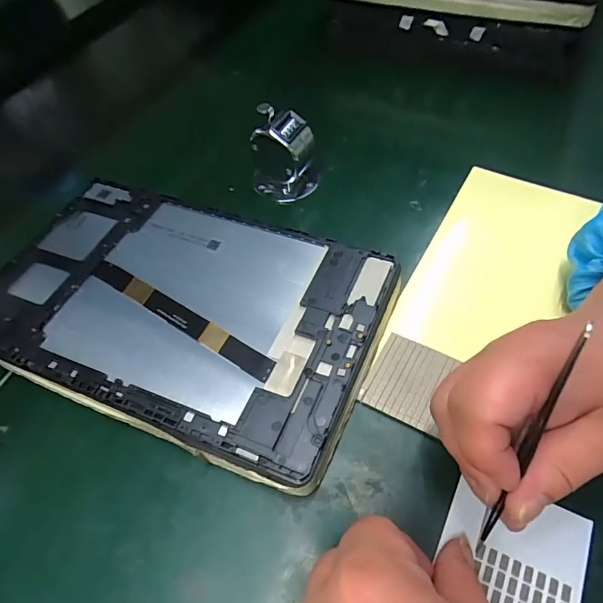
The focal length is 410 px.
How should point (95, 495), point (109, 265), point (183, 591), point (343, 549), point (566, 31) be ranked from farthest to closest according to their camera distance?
point (566, 31), point (109, 265), point (95, 495), point (183, 591), point (343, 549)

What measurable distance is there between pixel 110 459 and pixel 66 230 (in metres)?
0.17

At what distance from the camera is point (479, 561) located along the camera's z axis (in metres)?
0.18

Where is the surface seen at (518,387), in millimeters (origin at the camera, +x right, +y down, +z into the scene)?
(81, 33, 149)

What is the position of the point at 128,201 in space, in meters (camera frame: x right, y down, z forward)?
(-0.126, -0.070, 0.316)

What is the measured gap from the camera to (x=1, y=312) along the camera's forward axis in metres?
0.26

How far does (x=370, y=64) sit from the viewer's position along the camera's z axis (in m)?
0.49

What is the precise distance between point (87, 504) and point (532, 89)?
510 millimetres

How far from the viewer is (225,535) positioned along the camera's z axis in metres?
0.20

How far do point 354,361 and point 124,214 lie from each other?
0.20 metres

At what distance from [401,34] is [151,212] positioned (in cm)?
32.3

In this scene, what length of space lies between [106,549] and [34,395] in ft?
0.35

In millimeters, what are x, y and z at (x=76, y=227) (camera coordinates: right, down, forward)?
(-159, -50, 306)

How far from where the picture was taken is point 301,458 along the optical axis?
0.628 ft

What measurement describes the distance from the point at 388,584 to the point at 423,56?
481 millimetres

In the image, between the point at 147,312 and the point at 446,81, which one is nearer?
the point at 147,312

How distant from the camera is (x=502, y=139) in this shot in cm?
47.7

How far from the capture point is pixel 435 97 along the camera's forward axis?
470 mm

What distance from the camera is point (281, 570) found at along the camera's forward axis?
18.6 centimetres

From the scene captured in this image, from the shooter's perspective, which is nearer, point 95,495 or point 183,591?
point 183,591

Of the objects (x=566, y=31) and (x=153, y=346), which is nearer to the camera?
(x=153, y=346)

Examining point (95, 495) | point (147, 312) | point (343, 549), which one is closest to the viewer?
point (343, 549)

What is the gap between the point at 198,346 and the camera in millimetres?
236
